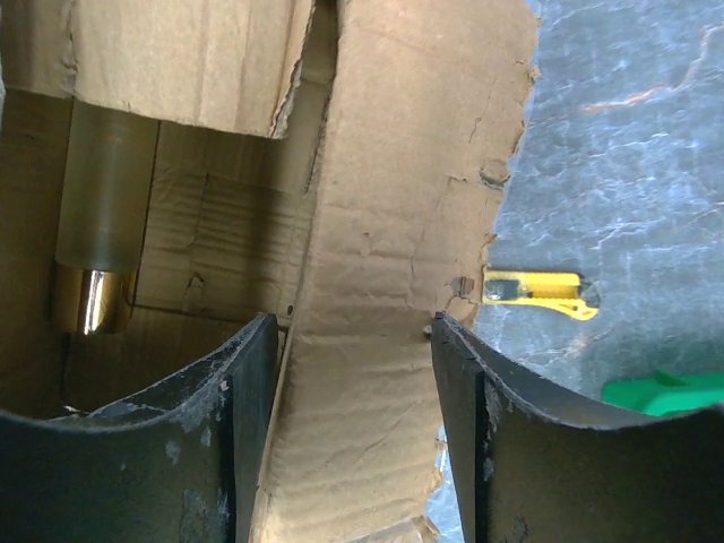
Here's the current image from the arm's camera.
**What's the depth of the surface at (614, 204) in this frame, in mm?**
314 millimetres

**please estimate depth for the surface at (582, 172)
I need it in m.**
0.310 metres

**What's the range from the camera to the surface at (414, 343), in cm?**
15.7 centimetres

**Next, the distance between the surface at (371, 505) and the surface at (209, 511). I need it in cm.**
9.6 centimetres

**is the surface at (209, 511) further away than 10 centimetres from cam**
No

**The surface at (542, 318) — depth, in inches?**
12.6 inches

